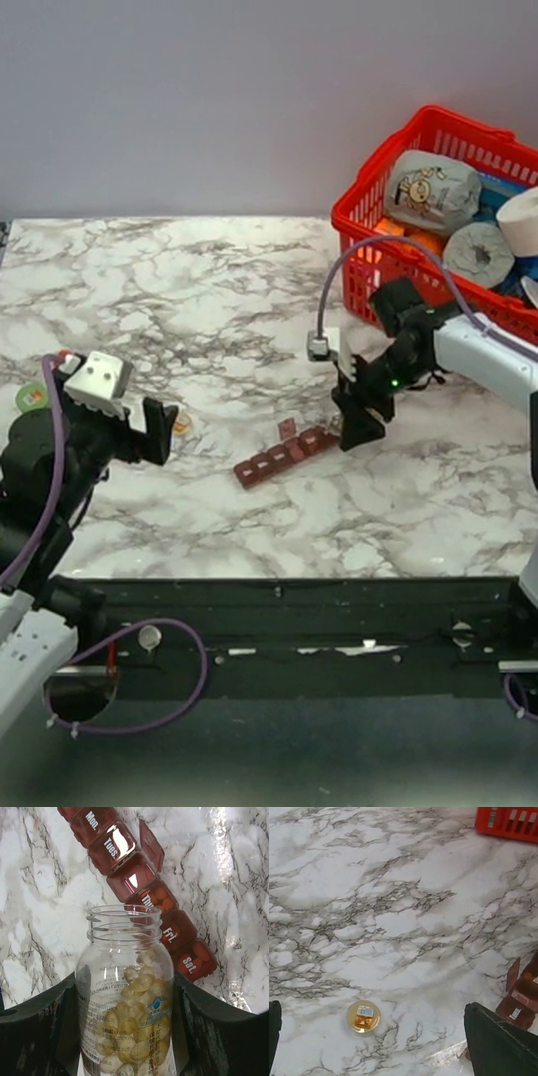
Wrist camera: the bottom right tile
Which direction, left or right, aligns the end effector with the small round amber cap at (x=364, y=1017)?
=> left
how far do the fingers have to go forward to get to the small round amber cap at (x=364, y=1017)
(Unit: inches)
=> 4.4
